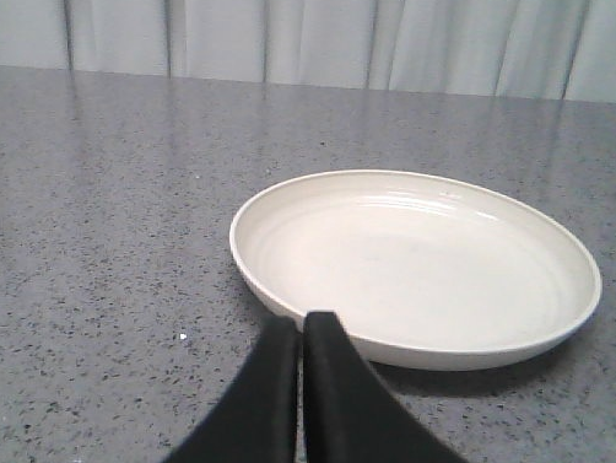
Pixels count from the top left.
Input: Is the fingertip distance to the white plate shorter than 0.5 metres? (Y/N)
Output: Y
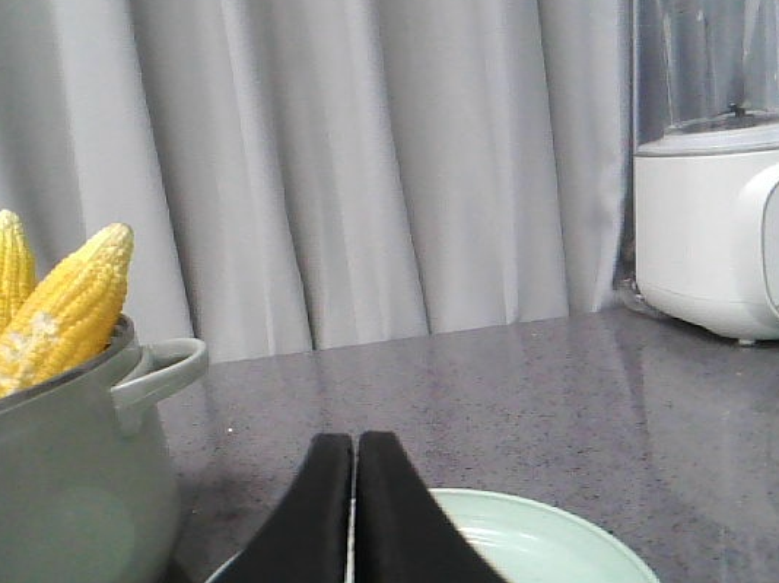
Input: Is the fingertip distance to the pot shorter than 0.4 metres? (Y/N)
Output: Y
